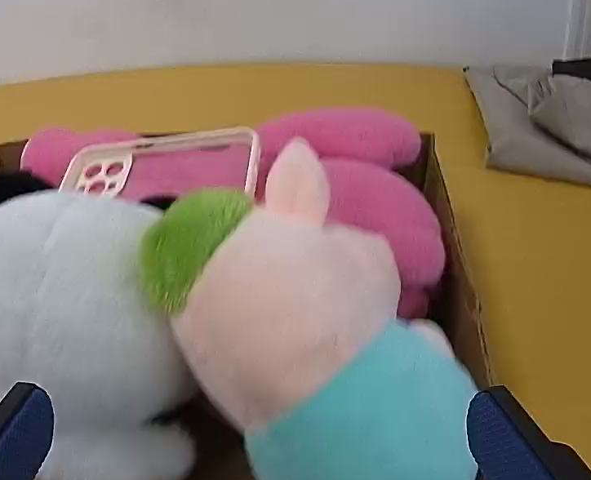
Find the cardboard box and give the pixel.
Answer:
[455, 234]

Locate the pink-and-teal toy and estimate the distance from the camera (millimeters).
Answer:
(325, 365), 188 millimeters

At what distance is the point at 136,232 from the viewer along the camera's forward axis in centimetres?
22.0

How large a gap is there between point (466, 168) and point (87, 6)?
0.741m

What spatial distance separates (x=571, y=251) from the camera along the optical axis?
428 mm

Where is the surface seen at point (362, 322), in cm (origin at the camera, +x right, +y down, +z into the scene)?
(2.7, 3.3, 19.8)

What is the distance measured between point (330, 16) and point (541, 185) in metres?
0.501

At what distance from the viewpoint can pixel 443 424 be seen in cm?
18.8

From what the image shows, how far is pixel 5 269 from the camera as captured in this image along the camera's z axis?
0.198 m

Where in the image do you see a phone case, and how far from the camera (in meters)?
(162, 165), 0.337 meters

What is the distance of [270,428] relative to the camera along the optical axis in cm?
19.0

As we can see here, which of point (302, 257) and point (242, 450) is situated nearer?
point (302, 257)

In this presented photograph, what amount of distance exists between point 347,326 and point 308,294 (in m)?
0.020

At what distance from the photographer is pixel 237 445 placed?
287mm

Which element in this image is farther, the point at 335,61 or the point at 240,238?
the point at 335,61

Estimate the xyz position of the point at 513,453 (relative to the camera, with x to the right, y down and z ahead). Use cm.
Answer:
(4.3, 4.1, 8.5)

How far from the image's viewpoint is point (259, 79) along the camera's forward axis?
2.653 ft

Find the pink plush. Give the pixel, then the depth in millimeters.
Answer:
(374,202), 308 millimeters

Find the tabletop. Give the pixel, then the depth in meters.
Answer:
(553, 332), 0.351 meters

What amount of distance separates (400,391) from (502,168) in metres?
0.430

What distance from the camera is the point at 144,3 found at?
82.3cm

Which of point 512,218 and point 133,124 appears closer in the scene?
point 512,218
